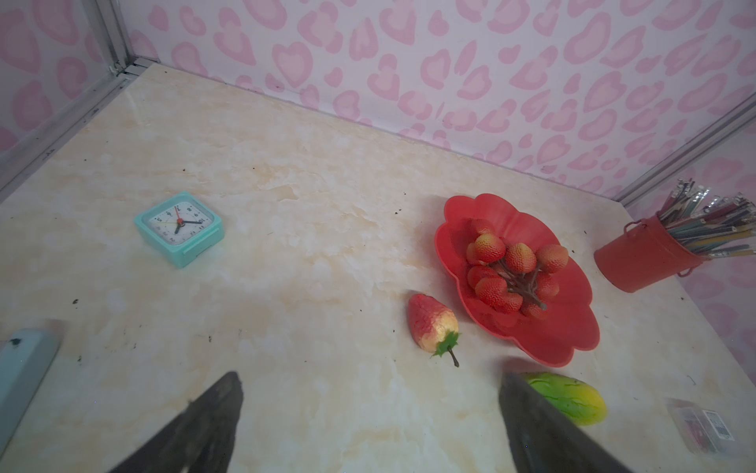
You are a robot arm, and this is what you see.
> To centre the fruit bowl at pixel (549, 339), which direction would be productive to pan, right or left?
right
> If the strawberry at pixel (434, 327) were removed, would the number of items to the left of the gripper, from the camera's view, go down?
no
